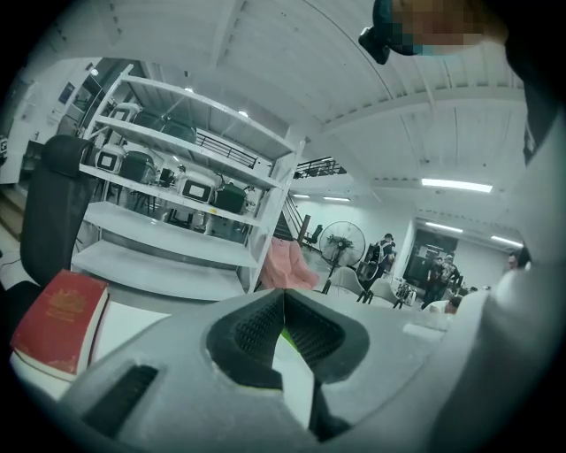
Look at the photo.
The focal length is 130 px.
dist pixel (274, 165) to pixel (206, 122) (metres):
1.01
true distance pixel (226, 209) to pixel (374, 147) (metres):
2.69
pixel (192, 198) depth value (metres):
1.03
